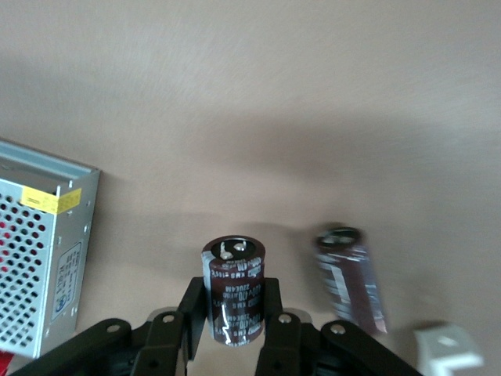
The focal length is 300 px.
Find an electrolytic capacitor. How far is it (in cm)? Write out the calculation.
Position in the image: (232, 291)
Endpoints: (233, 235), (233, 346)
Apparent size = 346 - 235 = 111 px
True size: about 5.3 cm
Depth = focal length * true size / apparent size = 300 * 5.3 / 111 = 14.3 cm
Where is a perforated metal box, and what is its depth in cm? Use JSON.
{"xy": [39, 259], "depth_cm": 16.3}
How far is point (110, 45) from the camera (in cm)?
16.6
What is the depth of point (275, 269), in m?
0.20
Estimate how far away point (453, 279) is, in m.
0.19
